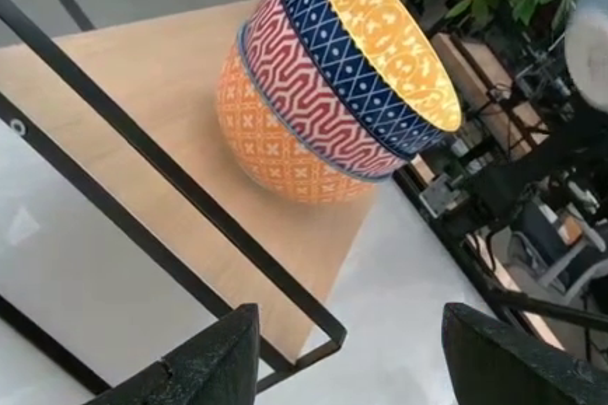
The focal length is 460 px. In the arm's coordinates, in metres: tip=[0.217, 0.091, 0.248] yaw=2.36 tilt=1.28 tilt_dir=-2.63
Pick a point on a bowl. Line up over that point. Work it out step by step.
Bowl: pixel (304, 101)
Spot straight below the gripper: below the picture
Error right in the picture ≈ -0.007 m
Error up in the picture ≈ 0.132 m
Picture right, in the arm's axes = (cos(yaw), sin(yaw)) = (cos(2.36), sin(2.36)) = (-0.710, 0.704)
Picture up, in the arm's axes = (-sin(yaw), cos(yaw)) = (-0.704, -0.710)
Move = error right * picture right + error up * picture up = -0.007 * (-0.710, 0.704) + 0.132 * (-0.704, -0.710) = (-0.088, -0.099) m
Target = tip + move = (0.217, 0.091) + (-0.088, -0.099) = (0.129, -0.008) m
Length of the move = sqrt((-0.088)^2 + (-0.099)^2) = 0.132 m
Lined up already (within 0.02 m)? 0.132 >= 0.02, so no
